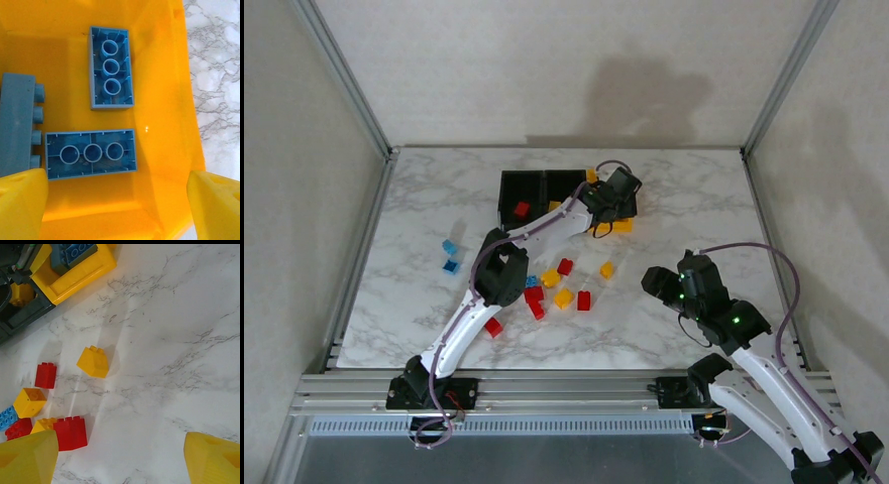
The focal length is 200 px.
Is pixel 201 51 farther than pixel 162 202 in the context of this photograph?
Yes

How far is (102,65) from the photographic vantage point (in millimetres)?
153

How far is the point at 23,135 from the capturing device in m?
0.118

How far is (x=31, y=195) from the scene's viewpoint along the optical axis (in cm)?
7.8

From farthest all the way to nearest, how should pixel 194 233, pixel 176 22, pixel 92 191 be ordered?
pixel 194 233 → pixel 92 191 → pixel 176 22

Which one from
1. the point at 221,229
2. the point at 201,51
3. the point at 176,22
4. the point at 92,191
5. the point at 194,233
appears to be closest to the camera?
the point at 221,229

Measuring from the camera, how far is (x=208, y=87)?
0.207 m

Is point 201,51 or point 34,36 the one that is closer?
point 34,36

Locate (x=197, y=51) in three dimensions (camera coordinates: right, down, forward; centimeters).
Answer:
(8.3, -7.3, 21.0)

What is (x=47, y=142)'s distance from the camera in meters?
0.130

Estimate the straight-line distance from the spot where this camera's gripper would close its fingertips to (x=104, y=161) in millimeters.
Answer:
49

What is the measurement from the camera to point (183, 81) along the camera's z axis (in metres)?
0.106

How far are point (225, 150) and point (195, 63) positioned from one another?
95 mm

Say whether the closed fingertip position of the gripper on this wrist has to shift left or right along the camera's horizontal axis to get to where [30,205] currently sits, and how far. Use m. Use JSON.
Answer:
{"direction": "left", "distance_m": 0.035}

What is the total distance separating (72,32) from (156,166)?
0.125 meters

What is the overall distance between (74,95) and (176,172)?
0.099 m

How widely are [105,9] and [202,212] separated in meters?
0.138

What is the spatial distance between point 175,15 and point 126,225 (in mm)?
131

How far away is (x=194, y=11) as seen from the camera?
218 mm

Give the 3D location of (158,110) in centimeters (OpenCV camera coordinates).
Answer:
(2.5, -0.6, 12.7)

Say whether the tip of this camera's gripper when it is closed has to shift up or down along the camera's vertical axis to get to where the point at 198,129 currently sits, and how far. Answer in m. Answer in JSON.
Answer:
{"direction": "up", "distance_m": 0.024}

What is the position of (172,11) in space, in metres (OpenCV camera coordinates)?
(0.030, -0.061, 0.110)

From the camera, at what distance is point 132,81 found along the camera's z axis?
159 mm

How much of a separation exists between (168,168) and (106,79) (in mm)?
80

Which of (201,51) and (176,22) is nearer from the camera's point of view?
(176,22)

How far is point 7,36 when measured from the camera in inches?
5.80

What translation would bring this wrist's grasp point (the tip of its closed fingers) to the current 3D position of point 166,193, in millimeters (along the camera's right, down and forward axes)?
(30, 16, 25)
